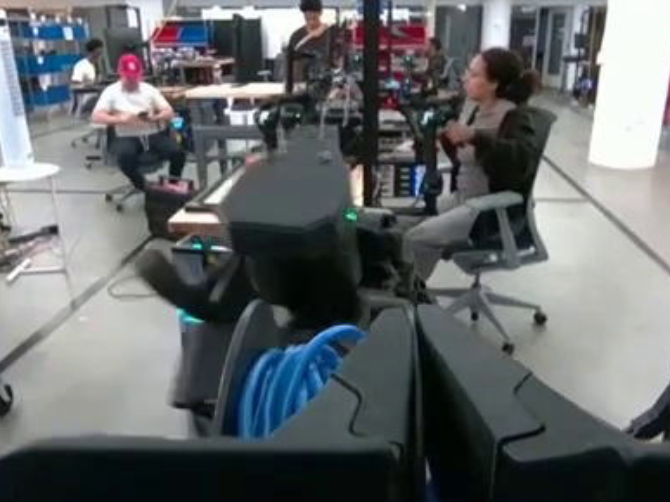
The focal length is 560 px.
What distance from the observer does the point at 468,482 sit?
0.240 feet

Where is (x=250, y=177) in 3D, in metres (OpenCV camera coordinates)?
(-0.039, -0.034, 0.260)

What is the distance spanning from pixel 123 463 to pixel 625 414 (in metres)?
2.506

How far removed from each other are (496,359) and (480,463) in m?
0.016

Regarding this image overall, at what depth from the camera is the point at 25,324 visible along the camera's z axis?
294.8cm

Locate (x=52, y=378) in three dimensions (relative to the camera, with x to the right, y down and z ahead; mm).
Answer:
(-1229, 554, 2510)

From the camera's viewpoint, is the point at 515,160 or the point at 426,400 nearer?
the point at 426,400

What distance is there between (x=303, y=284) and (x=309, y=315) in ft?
0.061

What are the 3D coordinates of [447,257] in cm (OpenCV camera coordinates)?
(53.4, 2.8, 263.6)

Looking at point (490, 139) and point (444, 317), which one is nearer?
point (444, 317)

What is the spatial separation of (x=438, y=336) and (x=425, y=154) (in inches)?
105.80

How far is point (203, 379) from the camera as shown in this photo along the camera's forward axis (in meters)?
0.217

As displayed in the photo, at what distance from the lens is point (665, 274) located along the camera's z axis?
10.861 feet

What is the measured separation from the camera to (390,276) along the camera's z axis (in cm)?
31.6

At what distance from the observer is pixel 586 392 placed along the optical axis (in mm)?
2304

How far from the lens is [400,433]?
0.062 meters

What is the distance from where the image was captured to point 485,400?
2.65 inches

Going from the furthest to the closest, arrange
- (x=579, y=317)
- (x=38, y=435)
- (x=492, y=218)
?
1. (x=579, y=317)
2. (x=492, y=218)
3. (x=38, y=435)

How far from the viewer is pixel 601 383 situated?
2.347 meters

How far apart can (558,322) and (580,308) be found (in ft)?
0.743

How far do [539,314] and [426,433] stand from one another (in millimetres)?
2984

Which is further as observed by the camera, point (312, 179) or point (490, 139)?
point (490, 139)

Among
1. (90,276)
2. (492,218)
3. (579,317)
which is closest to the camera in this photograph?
(492,218)
